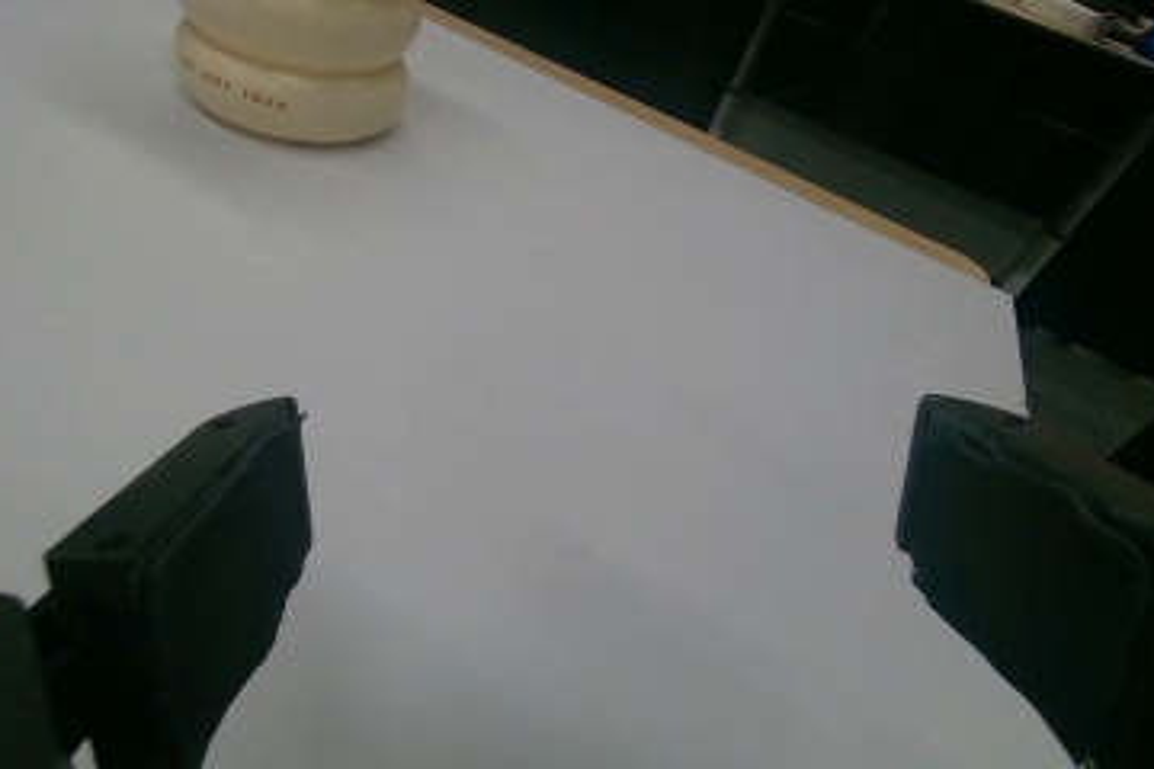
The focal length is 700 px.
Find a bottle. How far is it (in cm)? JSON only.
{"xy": [290, 62], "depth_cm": 28.2}
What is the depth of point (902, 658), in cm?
19.4
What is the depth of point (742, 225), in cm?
37.8
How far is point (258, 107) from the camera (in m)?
0.289
